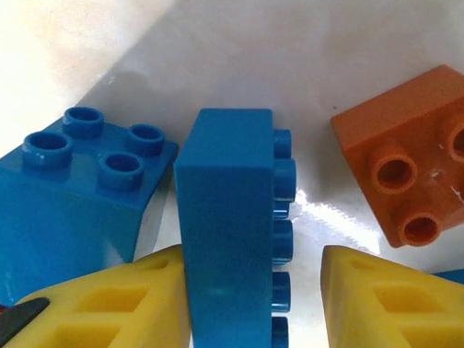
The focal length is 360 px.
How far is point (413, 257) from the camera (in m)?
0.113
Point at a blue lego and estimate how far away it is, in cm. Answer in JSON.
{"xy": [234, 168], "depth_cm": 6.7}
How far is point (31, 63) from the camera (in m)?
0.093
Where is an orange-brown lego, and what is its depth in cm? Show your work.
Pixel: (423, 147)
Endpoints: (398, 87), (463, 222)
Span in pixels = √((463 − 398)² + (222 − 87)²) = 150 px
Physical span ≈ 3.5 cm
Distance from the camera = focal length × physical span / span in pixels = 360 × 3.5 / 150 = 8.4 cm
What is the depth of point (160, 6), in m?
0.087
